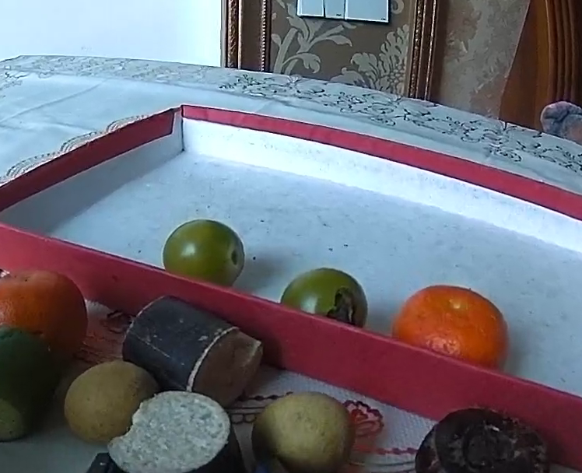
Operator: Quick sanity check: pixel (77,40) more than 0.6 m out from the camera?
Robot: yes
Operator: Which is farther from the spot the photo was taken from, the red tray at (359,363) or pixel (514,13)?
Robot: pixel (514,13)
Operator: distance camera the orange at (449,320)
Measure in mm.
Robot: 200 mm
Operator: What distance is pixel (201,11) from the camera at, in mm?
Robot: 956 mm
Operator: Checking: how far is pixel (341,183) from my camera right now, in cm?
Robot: 37.6 cm
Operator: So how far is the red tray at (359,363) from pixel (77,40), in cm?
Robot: 91.6 cm
